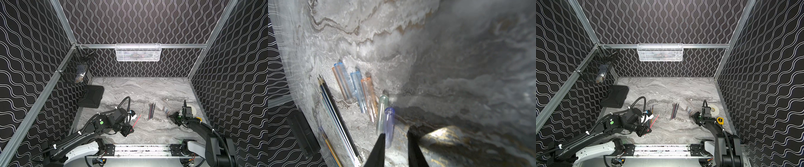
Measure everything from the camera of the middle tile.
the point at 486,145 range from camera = 6.2 cm
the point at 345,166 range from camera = 30.0 cm
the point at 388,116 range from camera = 10.1 cm
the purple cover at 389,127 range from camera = 10.7 cm
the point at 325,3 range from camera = 11.3 cm
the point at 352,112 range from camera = 15.8 cm
